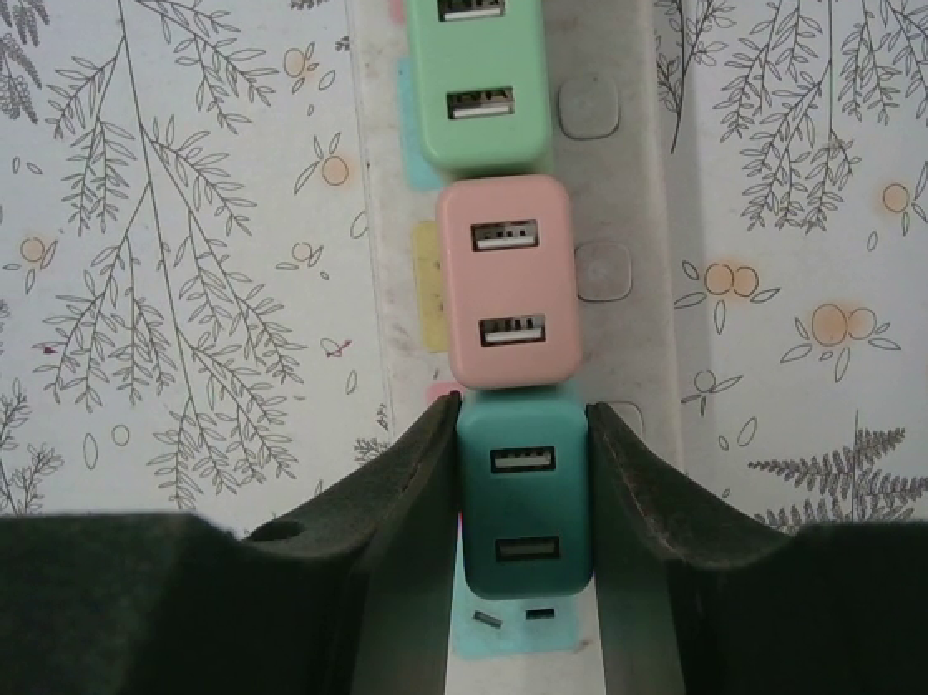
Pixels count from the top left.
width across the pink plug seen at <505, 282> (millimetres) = 24
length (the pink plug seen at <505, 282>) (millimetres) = 39
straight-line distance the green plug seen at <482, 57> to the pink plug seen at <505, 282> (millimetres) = 42
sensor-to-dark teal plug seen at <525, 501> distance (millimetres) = 123
